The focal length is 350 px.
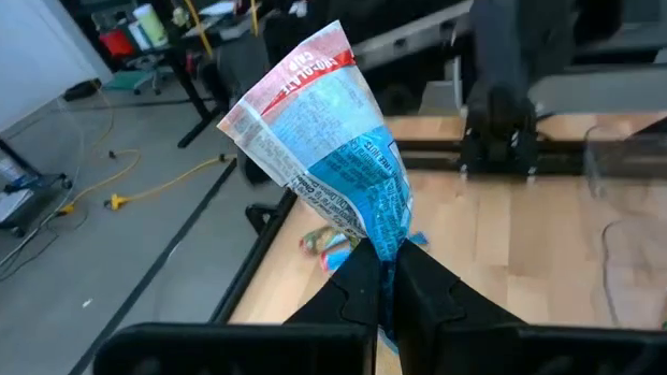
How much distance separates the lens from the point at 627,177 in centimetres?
53.3

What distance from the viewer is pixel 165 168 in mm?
2772

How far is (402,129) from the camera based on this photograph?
0.770 meters

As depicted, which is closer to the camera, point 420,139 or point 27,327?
point 420,139

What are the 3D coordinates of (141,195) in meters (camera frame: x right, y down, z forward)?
(-1.422, 0.056, 2.568)

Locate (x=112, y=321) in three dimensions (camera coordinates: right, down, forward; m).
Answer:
(-1.130, 0.685, 1.758)

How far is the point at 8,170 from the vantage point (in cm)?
288.2

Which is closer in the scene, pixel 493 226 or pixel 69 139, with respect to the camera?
pixel 493 226

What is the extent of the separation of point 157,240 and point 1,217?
1.471 m

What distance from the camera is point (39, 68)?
13.127 feet

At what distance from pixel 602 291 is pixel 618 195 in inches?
7.00

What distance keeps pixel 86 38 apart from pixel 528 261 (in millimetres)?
5449

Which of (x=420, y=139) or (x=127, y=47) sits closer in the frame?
(x=420, y=139)

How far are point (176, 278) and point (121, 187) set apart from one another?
1276mm

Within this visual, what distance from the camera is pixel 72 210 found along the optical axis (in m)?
2.678

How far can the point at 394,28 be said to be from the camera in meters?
0.173

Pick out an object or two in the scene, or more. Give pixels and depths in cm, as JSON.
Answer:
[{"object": "blue-and-white granola bar", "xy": [334, 156], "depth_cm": 9.3}]

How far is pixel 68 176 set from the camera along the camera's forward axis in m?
3.042
